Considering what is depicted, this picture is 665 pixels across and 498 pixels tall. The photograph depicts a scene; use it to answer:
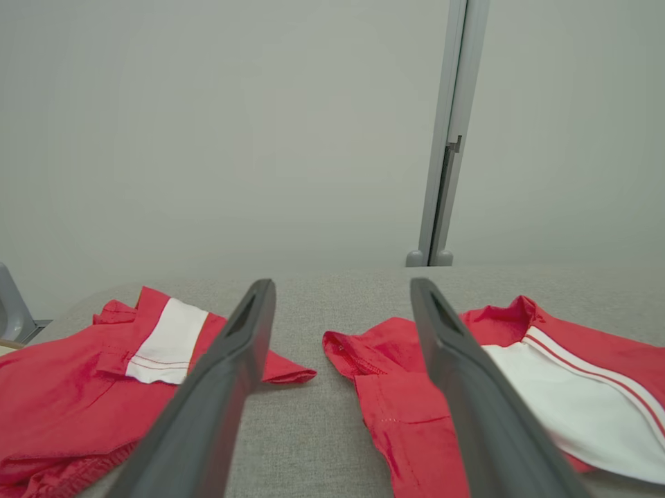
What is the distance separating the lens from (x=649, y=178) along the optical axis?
74.7 cm

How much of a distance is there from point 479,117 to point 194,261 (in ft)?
2.25

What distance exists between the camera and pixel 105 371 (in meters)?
0.24

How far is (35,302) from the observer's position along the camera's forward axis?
0.81m

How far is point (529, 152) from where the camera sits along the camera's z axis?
71.5 centimetres

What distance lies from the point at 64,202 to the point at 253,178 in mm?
392

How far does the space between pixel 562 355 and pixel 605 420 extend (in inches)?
2.54

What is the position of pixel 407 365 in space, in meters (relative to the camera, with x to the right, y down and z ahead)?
(0.063, 0.097, 0.275)

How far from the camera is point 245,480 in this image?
0.683 ft

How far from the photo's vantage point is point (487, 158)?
718 mm

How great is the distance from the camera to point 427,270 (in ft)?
1.54

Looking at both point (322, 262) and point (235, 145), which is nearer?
point (235, 145)

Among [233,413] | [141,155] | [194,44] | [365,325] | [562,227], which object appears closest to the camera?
[233,413]

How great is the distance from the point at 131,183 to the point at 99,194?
2.87 inches

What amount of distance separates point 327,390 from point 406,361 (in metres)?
0.07

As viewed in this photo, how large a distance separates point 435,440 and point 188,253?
709mm

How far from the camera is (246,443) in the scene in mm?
230

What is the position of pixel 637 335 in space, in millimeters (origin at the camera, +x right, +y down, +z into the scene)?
(317, 90, 322)

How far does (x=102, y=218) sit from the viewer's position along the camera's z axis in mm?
736

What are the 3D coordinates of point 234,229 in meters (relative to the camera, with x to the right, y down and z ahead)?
(-0.213, -0.042, 0.761)

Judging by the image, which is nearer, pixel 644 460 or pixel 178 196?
pixel 644 460

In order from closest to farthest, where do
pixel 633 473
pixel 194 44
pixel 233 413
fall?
pixel 233 413, pixel 633 473, pixel 194 44
